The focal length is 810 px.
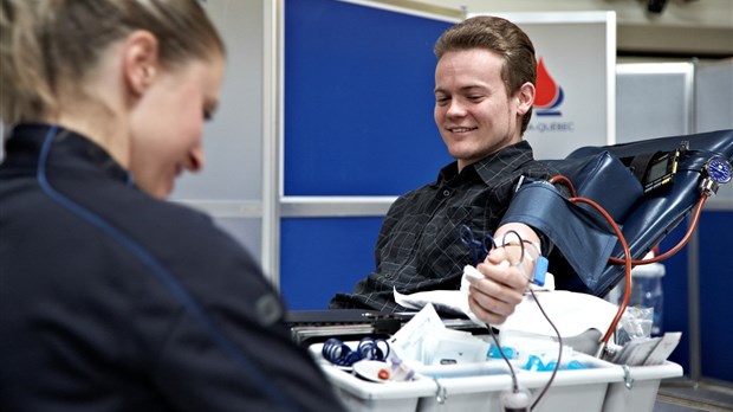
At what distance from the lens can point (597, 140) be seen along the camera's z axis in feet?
13.6

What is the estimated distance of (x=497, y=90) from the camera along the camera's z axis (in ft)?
6.26

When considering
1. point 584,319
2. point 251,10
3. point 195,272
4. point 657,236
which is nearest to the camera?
point 195,272

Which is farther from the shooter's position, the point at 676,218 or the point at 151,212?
the point at 676,218

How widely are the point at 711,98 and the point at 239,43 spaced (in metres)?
2.80

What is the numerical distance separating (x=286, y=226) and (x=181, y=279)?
2851 millimetres

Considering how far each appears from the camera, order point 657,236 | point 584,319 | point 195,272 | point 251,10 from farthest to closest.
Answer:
point 251,10, point 657,236, point 584,319, point 195,272

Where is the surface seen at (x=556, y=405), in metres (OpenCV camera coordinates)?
(0.29, 0.30, 1.24)

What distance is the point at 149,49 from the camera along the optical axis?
72cm

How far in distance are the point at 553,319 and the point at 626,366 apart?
0.54ft

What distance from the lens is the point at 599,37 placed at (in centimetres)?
411

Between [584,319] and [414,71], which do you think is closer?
[584,319]

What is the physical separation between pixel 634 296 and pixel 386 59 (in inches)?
90.4

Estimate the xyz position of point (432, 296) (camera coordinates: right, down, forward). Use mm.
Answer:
(123, 170, 1531)

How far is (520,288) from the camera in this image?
123 centimetres

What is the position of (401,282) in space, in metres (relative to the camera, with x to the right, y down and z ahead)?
(0.08, 0.17, 1.86)

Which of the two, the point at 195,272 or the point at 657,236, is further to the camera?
the point at 657,236

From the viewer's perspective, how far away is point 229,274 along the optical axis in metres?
0.64

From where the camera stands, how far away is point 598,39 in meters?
4.11

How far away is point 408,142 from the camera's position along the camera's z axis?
12.5 feet

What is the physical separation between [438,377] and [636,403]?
1.17ft

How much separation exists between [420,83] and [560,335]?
2604 millimetres

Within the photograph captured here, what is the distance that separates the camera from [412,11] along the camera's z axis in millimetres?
3803
